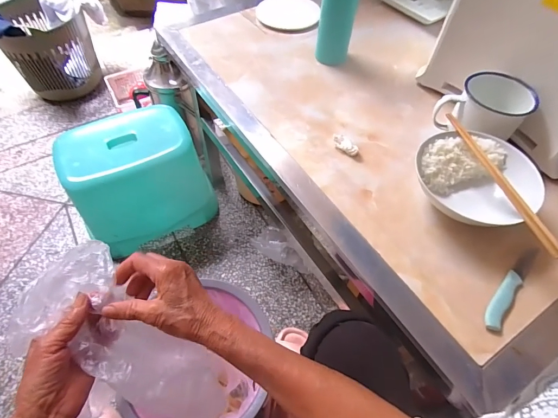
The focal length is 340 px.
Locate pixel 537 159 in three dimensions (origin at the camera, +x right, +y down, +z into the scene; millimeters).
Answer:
(389, -75, 520)

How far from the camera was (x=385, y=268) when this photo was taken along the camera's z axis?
427 mm

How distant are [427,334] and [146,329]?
0.320 metres

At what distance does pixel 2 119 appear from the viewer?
4.424 feet

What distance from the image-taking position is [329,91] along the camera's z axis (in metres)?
0.626

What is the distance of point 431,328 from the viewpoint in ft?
1.283

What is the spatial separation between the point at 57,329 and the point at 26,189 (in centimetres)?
102.7

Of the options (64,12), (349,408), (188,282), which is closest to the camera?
(349,408)

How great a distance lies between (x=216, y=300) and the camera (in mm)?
640

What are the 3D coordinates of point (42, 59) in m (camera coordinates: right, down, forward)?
(-0.847, -0.533, 1.193)

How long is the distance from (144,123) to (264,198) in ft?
1.300

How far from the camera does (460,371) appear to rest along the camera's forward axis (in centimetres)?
36.5

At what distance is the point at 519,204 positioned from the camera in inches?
16.01

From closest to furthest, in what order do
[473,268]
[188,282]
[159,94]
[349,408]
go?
1. [349,408]
2. [188,282]
3. [473,268]
4. [159,94]

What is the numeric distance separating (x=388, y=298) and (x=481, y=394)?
12.8 centimetres

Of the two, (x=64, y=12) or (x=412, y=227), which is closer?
(x=412, y=227)

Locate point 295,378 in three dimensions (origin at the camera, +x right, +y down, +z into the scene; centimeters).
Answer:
(1.5, 15.8, 31.3)

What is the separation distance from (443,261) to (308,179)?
21.3 cm

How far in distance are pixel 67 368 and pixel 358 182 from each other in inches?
16.48

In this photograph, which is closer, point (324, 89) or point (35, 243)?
point (324, 89)

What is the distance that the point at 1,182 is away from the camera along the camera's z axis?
3.701ft

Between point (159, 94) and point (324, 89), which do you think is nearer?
point (324, 89)

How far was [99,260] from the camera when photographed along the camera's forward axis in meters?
0.367
